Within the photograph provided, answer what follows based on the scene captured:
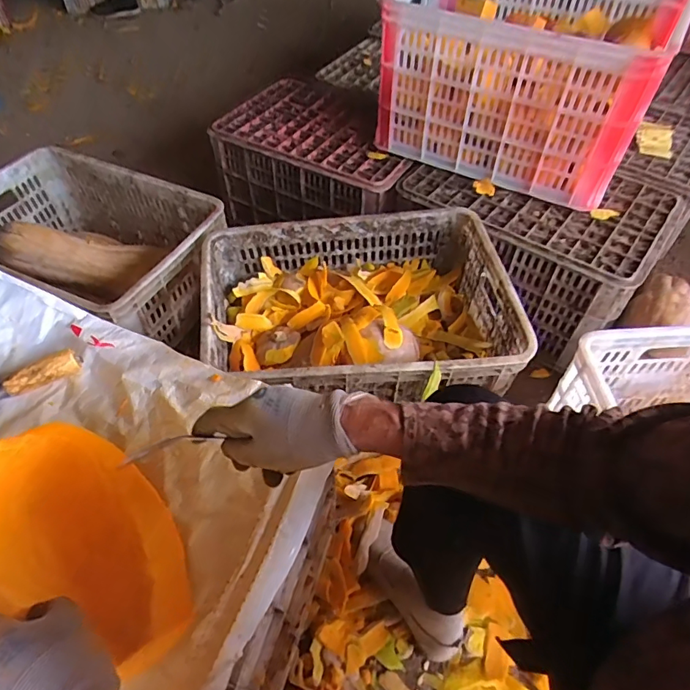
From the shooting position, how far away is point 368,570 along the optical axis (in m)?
0.792

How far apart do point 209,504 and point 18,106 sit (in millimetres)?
2034

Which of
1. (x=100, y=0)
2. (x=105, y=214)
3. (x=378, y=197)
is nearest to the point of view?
(x=378, y=197)

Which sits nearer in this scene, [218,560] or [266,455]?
[266,455]

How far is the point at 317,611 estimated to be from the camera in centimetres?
75.2

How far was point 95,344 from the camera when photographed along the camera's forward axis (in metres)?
0.620

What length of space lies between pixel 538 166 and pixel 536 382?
47.5 cm

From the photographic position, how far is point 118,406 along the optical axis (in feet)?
1.894

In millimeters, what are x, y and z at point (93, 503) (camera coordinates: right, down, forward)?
(-240, 151, 453)

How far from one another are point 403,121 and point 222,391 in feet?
2.409

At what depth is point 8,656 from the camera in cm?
29.6

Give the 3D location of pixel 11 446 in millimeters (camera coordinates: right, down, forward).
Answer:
(-331, 101, 472)

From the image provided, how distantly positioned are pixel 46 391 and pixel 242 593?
0.362 m

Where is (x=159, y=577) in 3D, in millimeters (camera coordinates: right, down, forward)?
(-161, 201, 409)

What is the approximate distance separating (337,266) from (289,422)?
67.6 cm

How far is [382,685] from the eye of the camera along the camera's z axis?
708mm

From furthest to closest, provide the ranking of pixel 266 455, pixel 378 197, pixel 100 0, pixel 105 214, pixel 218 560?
pixel 100 0 → pixel 105 214 → pixel 378 197 → pixel 218 560 → pixel 266 455

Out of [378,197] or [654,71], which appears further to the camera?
[378,197]

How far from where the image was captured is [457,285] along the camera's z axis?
1043 mm

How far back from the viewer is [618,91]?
855 mm

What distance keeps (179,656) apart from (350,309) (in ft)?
2.179

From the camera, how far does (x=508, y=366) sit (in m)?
0.748

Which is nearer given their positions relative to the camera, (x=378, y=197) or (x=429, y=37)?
(x=429, y=37)
